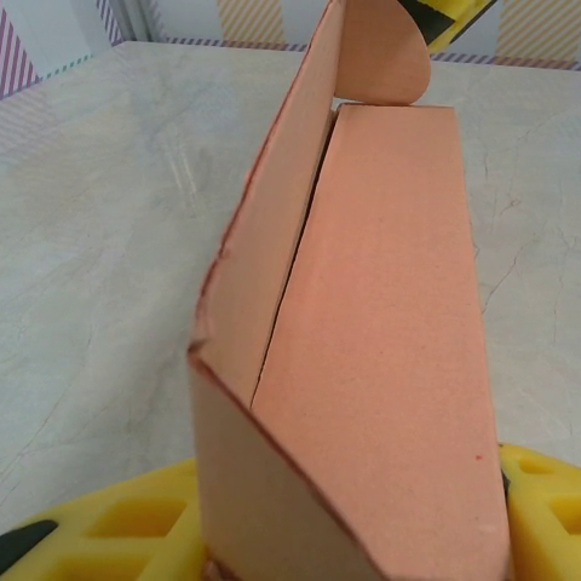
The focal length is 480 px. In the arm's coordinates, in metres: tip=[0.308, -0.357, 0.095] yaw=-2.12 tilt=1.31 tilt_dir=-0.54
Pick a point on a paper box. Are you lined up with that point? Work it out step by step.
Paper box: at (346, 447)
Spot straight below the gripper: (366, 471)
Offset right in the image ~ -0.003 m
Offset up in the image ~ -0.009 m, ignoring height (the point only appears above the landing spot because of the viewpoint)
Image right, in the arm's axes = (cos(yaw), sin(yaw)) = (cos(-2.12), sin(-2.12)) = (-0.522, -0.853)
Image up, in the arm's axes = (-sin(yaw), cos(yaw)) = (0.853, -0.522)
Move = offset right * image right + offset up * image up = -0.003 * (-0.522, -0.853) + (-0.009) * (0.853, -0.522) = (-0.006, 0.007) m
Target = tip + move = (0.308, -0.357) + (-0.006, 0.007) = (0.302, -0.350) m
Distance to move = sqrt((-0.006)**2 + 0.007**2) = 0.009 m
Lined up (within 0.02 m)? 0.009 < 0.02, so yes
